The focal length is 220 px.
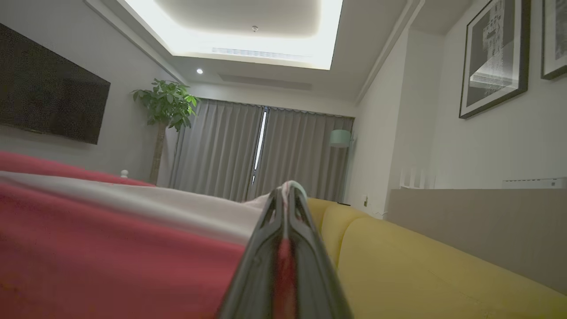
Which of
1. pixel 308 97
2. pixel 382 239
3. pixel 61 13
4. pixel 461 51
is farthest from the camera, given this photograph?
pixel 308 97

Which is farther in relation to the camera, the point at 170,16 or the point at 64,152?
the point at 170,16

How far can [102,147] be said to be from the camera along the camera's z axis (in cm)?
245.6

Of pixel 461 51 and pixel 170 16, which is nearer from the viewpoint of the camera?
pixel 461 51

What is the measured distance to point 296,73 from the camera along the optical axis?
9.922ft

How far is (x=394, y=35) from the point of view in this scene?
1.897 metres

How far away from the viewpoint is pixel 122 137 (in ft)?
8.819

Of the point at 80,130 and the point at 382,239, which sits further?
the point at 80,130

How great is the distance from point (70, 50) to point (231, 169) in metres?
2.301

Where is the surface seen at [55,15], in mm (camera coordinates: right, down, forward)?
(-2005, -1421, 1763)

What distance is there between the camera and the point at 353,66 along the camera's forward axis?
2.618 m

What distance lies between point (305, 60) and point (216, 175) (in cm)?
221.1

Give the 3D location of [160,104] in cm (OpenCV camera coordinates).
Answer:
(-166.2, -97.4, 290.9)

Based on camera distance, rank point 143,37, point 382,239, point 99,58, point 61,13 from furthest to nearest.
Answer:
point 143,37 → point 99,58 → point 61,13 → point 382,239

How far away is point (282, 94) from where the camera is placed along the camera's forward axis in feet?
11.698

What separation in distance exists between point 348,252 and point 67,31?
3.021m

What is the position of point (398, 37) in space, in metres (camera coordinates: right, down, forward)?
(1.004, -1.222, 1.879)

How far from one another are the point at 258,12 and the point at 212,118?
1.988 m

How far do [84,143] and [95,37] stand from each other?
1111 mm

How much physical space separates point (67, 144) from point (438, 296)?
3001 mm

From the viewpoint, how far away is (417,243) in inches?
26.95

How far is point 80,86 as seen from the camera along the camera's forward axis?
2.032 metres

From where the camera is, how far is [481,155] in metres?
1.105
